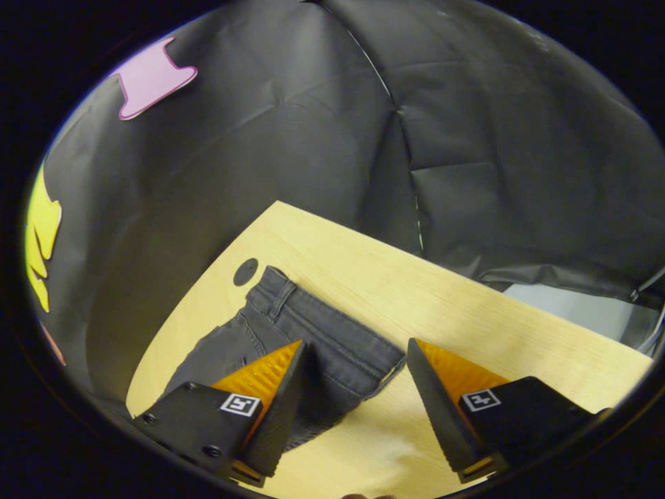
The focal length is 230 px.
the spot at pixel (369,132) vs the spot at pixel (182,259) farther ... The spot at pixel (369,132).
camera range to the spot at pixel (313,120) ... 40.7 centimeters.
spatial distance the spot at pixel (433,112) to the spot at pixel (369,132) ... 18.6 centimeters.
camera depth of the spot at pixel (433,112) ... 42.1 centimeters.
